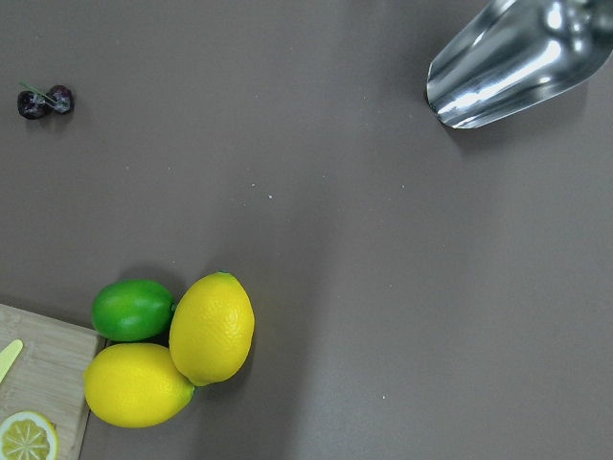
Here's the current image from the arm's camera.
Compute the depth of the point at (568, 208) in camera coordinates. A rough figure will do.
About 37 cm.
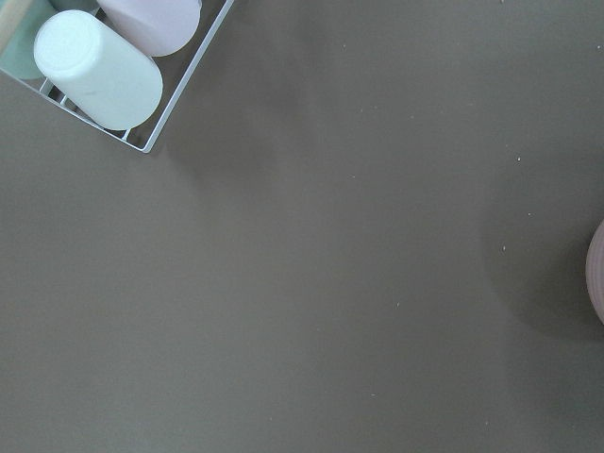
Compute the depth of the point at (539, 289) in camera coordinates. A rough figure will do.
About 47 cm.
